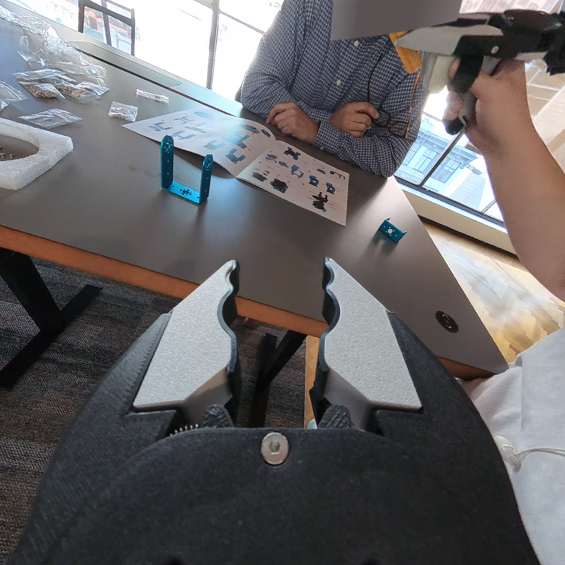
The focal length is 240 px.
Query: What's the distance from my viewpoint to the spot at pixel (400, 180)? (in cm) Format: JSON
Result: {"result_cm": 366.9}
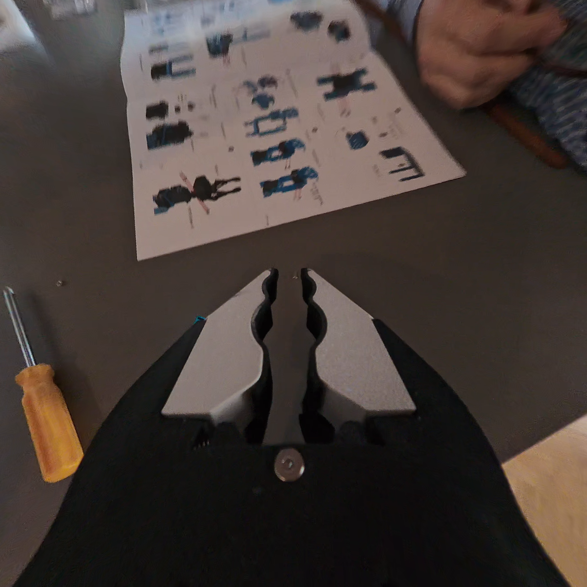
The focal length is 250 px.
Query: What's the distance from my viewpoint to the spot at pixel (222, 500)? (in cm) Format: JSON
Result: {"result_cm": 4.5}
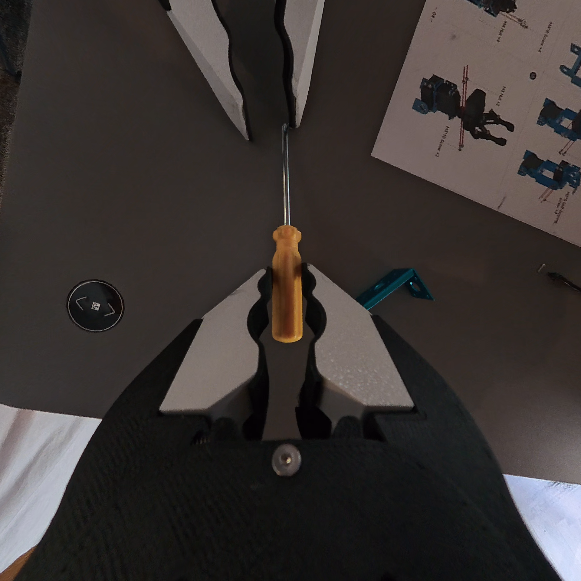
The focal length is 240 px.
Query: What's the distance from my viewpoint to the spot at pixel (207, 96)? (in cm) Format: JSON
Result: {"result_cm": 16.0}
